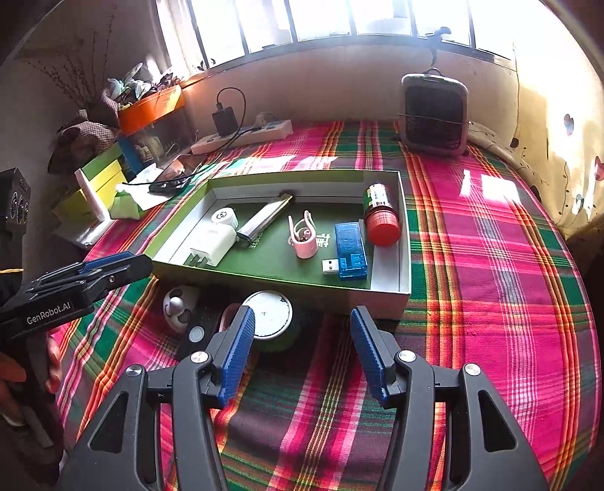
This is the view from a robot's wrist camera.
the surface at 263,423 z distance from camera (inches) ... 5
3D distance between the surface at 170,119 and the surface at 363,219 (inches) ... 26
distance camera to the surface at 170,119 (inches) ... 21
